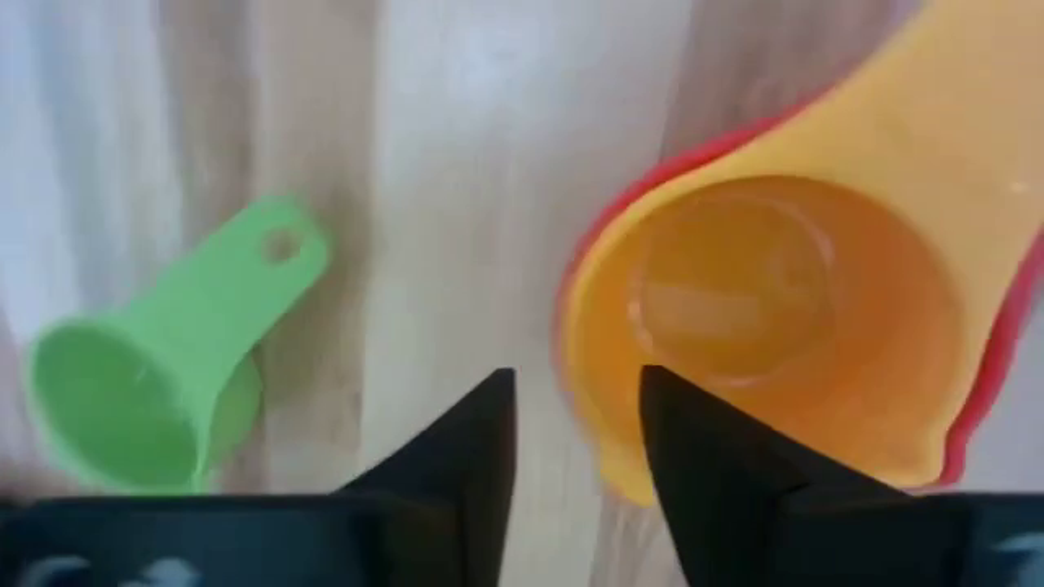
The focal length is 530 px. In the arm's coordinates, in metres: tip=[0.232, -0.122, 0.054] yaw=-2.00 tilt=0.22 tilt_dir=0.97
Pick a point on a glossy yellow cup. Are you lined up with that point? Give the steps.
Glossy yellow cup: at (800, 274)
Spot straight below the gripper: (578, 382)
Error right in the picture ≈ 0.054 m
Error up in the picture ≈ 0.014 m
Picture right, in the arm's axes = (cos(yaw), sin(yaw)) = (cos(-2.00), sin(-2.00)) = (-0.416, -0.909)
Picture up, in the arm's axes = (-sin(yaw), cos(yaw)) = (0.909, -0.416)
Move = error right * picture right + error up * picture up = 0.054 * (-0.416, -0.909) + 0.014 * (0.909, -0.416) = (-0.010, -0.055) m
Goal = tip + move = (0.232, -0.122) + (-0.010, -0.055) = (0.222, -0.177) m
Length of the move = sqrt((-0.010)^2 + (-0.055)^2) = 0.056 m
Lined up (within 0.02 m)? 0.056 >= 0.02, so no
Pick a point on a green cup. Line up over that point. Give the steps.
Green cup: at (142, 372)
Spot straight below the gripper: (578, 382)
Error right in the picture ≈ -0.174 m
Error up in the picture ≈ -0.037 m
Picture right, in the arm's axes = (cos(yaw), sin(yaw)) = (cos(-2.00), sin(-2.00)) = (-0.416, -0.909)
Picture up, in the arm's axes = (-sin(yaw), cos(yaw)) = (0.909, -0.416)
Move = error right * picture right + error up * picture up = -0.174 * (-0.416, -0.909) + (-0.037) * (0.909, -0.416) = (0.039, 0.174) m
Goal = tip + move = (0.232, -0.122) + (0.039, 0.174) = (0.271, 0.052) m
Length of the move = sqrt(0.039^2 + 0.174^2) = 0.178 m
Lined up already (within 0.02 m)? 0.178 >= 0.02, so no
